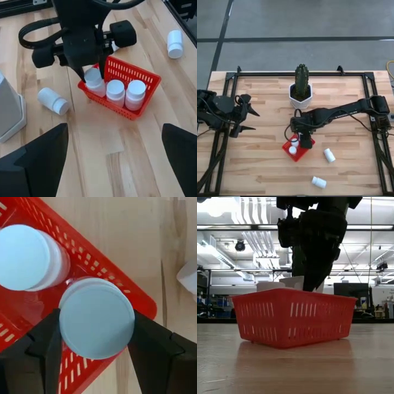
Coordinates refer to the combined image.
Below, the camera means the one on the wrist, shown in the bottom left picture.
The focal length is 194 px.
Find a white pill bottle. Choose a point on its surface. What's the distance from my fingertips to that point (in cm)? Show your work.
Where the fingertips would meet: at (98, 319), depth ~ 10.9 cm
White pill bottle: at (96, 318), depth ~ 8.9 cm
Ahead = object depth - fingertip depth = 8.9 - 10.9 = -2.0 cm
Right of the fingertips ~ -0.3 cm
Down from the fingertips ~ -0.4 cm
Total distance = sqrt(ahead**2 + right**2 + down**2) = sqrt((-2.0)**2 + (-0.3)**2 + (-0.4)**2) = 2.1 cm
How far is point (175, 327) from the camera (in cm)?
17.0
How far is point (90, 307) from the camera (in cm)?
8.8
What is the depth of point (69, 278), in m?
0.17
